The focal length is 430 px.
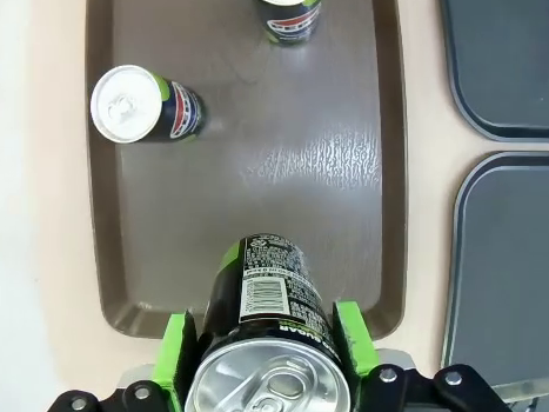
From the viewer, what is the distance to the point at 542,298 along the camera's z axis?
38.0 cm

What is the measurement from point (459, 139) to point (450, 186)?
0.145 feet

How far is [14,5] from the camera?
0.377 m

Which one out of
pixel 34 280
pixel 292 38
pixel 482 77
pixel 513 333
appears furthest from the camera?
pixel 34 280

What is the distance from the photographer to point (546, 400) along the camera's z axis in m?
0.537

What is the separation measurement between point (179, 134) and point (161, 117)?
0.059 metres

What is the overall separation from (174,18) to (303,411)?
359 mm

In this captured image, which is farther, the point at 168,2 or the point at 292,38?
the point at 168,2

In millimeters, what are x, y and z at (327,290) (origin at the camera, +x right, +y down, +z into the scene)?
(50, 79, 394)

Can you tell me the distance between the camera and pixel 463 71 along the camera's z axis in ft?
1.171

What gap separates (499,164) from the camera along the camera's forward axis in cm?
36.5

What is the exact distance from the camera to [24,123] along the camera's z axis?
0.395 m

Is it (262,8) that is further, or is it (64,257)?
(64,257)

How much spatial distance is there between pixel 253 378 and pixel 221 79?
30.4 centimetres

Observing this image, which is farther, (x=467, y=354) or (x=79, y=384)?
(x=79, y=384)

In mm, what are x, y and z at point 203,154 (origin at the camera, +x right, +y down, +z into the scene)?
(-64, -47, 384)

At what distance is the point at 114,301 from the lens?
39.7 cm

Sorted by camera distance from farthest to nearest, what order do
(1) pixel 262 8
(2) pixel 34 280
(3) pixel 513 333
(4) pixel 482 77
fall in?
1. (2) pixel 34 280
2. (3) pixel 513 333
3. (4) pixel 482 77
4. (1) pixel 262 8

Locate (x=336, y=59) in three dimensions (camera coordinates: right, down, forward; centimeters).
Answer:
(5.7, -13.0, 36.4)

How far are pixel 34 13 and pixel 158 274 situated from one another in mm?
314

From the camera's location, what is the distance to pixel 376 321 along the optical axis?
1.270 feet

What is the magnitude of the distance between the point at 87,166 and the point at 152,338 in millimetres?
178

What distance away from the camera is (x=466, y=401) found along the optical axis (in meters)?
0.106
